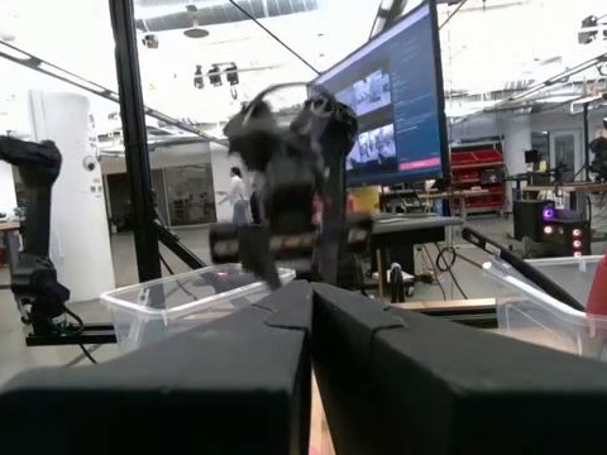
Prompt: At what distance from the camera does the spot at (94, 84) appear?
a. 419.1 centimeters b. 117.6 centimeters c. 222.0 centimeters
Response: a

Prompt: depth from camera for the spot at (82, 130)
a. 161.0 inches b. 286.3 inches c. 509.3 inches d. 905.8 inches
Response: a

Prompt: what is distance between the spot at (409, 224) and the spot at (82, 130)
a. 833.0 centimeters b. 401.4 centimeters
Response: b

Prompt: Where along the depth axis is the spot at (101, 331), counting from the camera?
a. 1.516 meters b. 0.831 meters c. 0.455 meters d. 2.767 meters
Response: b

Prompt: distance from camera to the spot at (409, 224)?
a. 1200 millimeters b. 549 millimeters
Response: a

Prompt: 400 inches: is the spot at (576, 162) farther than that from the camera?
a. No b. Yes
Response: a

